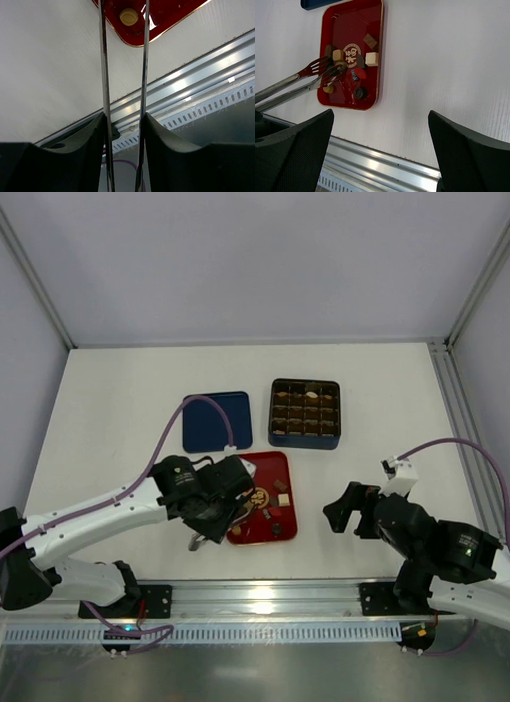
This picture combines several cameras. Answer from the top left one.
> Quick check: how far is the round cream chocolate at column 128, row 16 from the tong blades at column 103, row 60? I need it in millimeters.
80 mm
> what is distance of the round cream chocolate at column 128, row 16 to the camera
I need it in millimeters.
205 mm
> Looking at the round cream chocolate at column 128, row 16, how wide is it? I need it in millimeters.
23 mm
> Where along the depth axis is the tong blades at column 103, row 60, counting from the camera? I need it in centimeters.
25.6 cm
